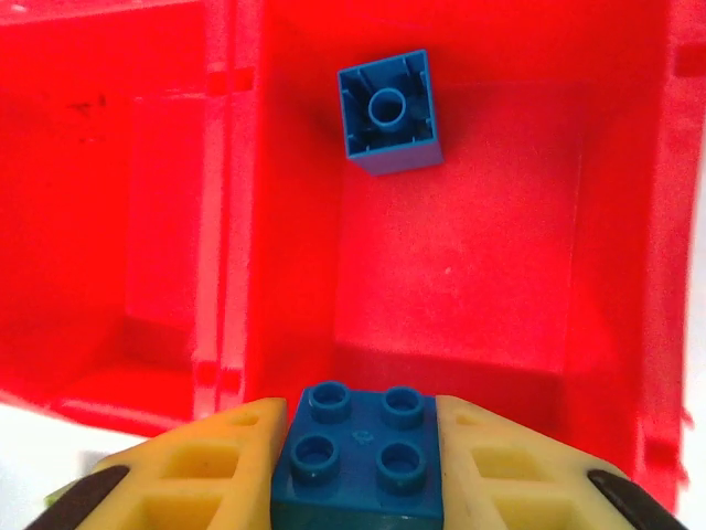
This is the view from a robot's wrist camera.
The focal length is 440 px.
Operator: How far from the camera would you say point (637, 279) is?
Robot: 106 millimetres
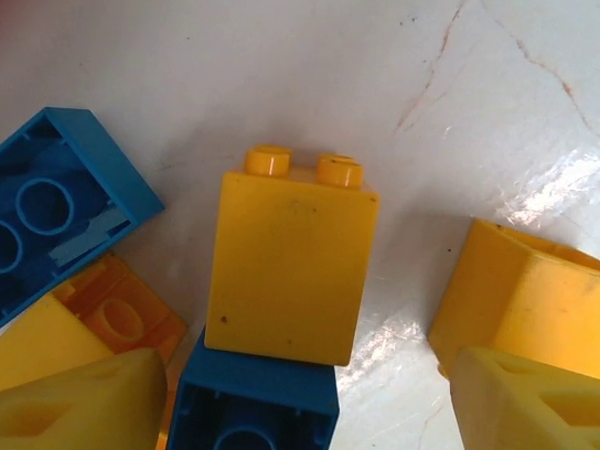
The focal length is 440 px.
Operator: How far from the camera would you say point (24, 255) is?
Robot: 100 millimetres
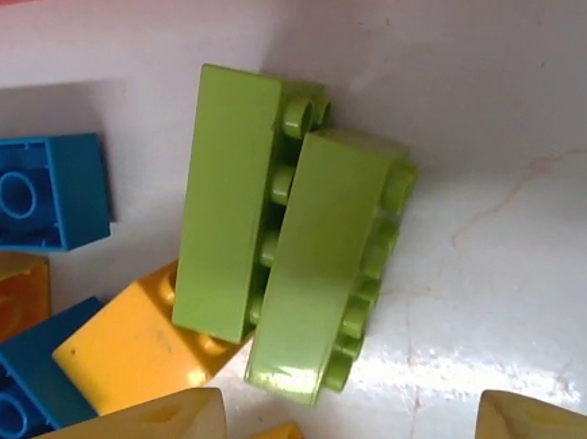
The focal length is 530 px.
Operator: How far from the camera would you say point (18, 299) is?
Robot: 177 millimetres
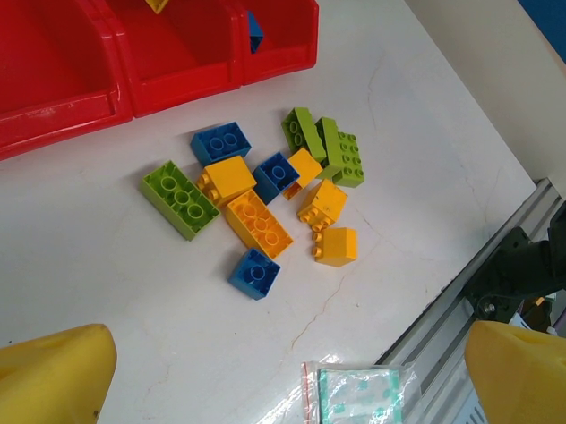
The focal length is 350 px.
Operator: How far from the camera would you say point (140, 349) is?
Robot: 258 millimetres
